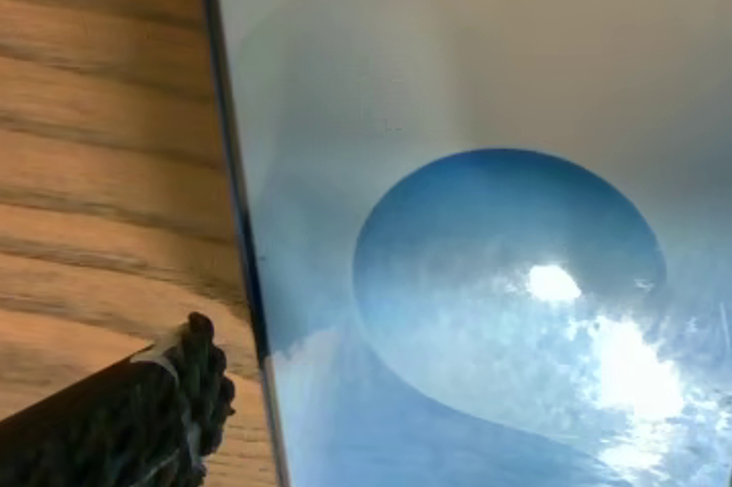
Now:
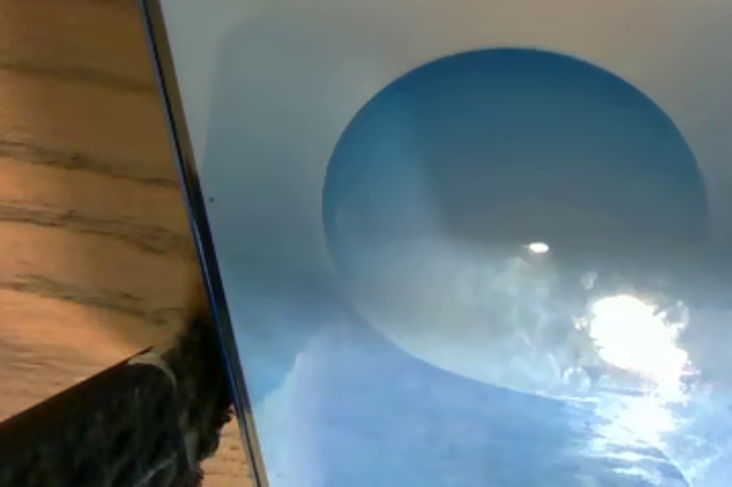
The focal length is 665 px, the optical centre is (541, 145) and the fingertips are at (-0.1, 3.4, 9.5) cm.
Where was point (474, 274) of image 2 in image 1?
[474, 325]
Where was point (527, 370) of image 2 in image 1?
[517, 409]
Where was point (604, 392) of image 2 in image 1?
[583, 430]
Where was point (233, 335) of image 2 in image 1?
[273, 374]
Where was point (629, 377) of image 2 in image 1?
[604, 418]
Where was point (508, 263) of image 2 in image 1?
[503, 318]
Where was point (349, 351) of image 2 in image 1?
[368, 388]
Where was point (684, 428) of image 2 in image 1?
[651, 465]
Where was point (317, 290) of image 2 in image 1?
[344, 336]
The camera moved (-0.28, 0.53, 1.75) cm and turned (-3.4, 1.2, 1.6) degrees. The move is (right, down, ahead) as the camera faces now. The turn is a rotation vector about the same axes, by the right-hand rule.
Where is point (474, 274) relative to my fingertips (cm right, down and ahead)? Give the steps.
Match in image 1: (474, 325)
Lens distortion: small
Corrected for the turn = (474, 325) rotated by (3.4, -1.2, -1.6) degrees = (465, 286)
Parallax in y = 286 - 274 = 12 px
Pixels from centre = 286 - 145 = 141 px
Depth = (focal length * move down - pixels from centre * move ahead) / parallax = (665 * 0.53 - 141 * 1.75) / 12 = (352.45 - 246.75) / 12 = 105.7 / 12 = 8.8 cm
Right of the camera = (x - centre x) * depth / focal length = (474 - 541) * 8.8 / 665 = -0.9 cm
Down from the camera = (y - centre y) * depth / focal length = (274 - 145) * 8.8 / 665 = 1.7 cm
Offset = (right, down, depth) - fingertips = (-0.9, 1.7, 8.8) - (-0.1, 3.4, 9.5) = (-0.8, -1.7, -0.7) cm
Would the fingertips close on that exact spot? no
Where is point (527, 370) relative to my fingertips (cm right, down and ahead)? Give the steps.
Match in image 1: (517, 409)
Lens distortion: small
Corrected for the turn = (517, 409) rotated by (3.4, -1.2, -1.6) degrees = (510, 365)
Parallax in x = 510 - 527 = -17 px
Pixels from centre = 510 - 541 = -31 px
Depth = (focal length * move right - pixels from centre * move ahead) / parallax = (665 * (-0.28) - (-31) * 1.75) / (-17) = (-186.2 - (-54.25)) / (-17) = -131.95 / (-17) = 7.8 cm
Right of the camera = (x - centre x) * depth / focal length = (527 - 541) * 7.8 / 665 = -0.2 cm
Down from the camera = (y - centre y) * depth / focal length = (370 - 145) * 7.8 / 665 = 2.6 cm
Offset = (right, down, depth) - fingertips = (-0.2, 2.6, 7.8) - (-0.1, 3.4, 9.5) = (-0.1, -0.8, -1.7) cm
Would the fingertips close on that exact spot? maybe
